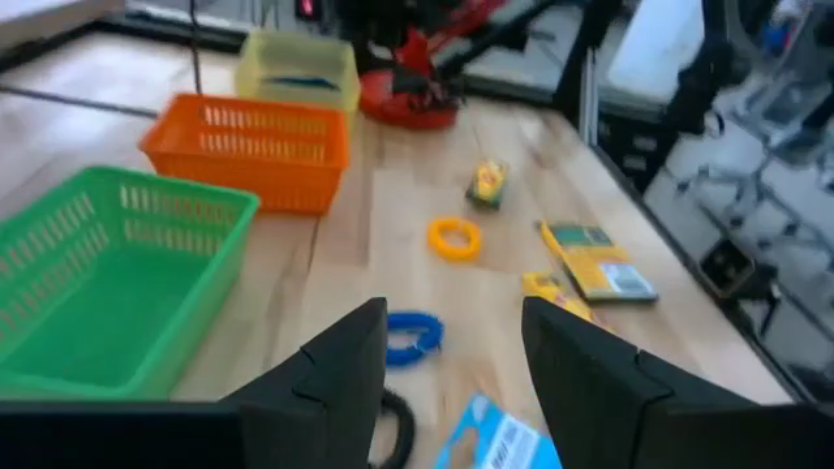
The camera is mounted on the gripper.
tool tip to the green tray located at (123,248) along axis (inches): 7
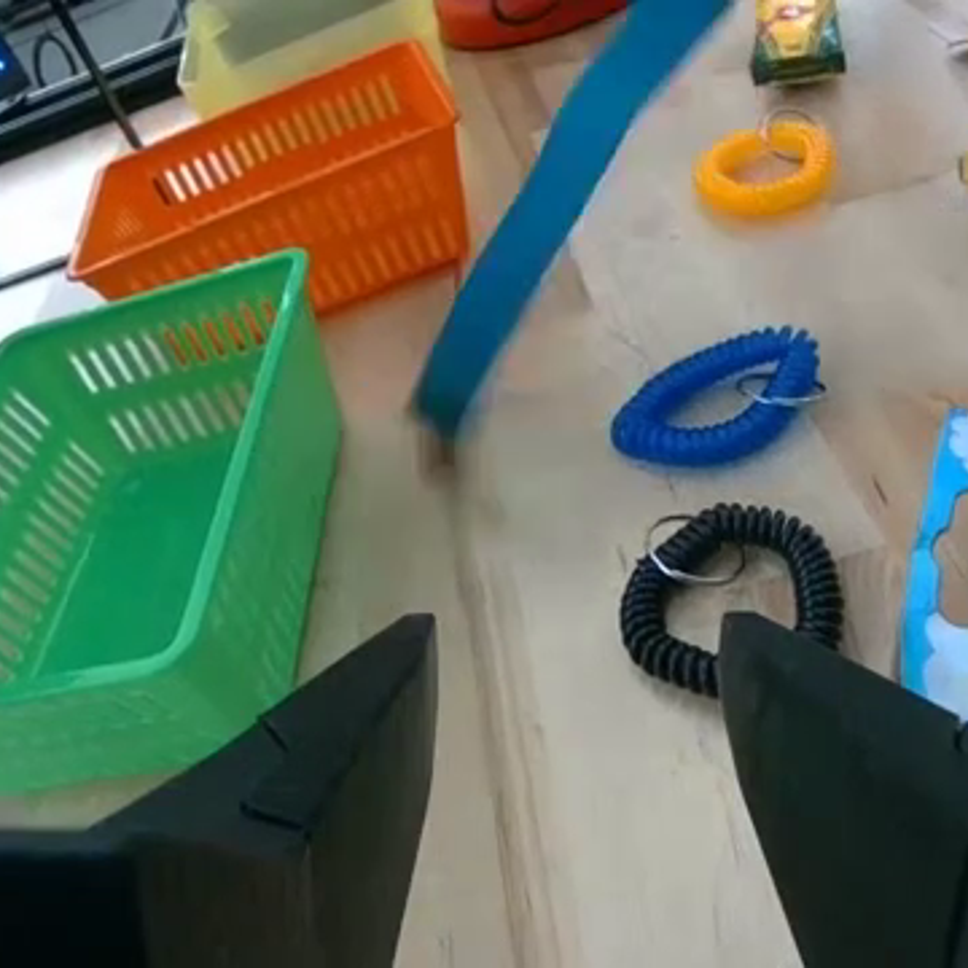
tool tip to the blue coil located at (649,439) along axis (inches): 5
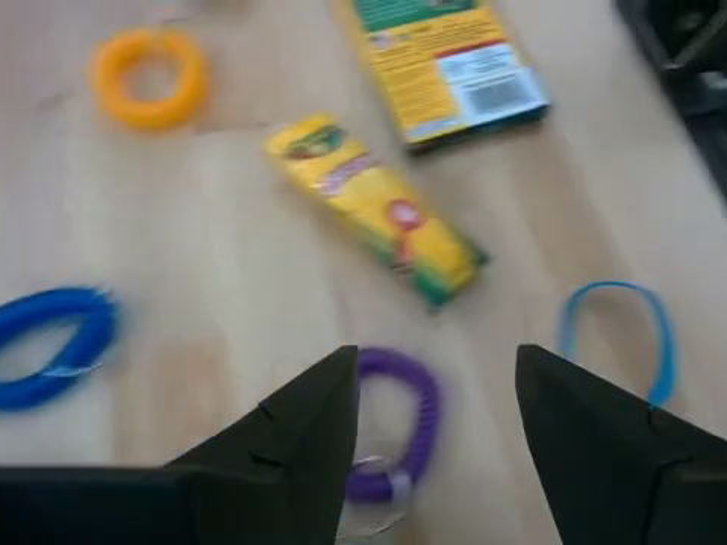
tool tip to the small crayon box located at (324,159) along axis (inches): 4
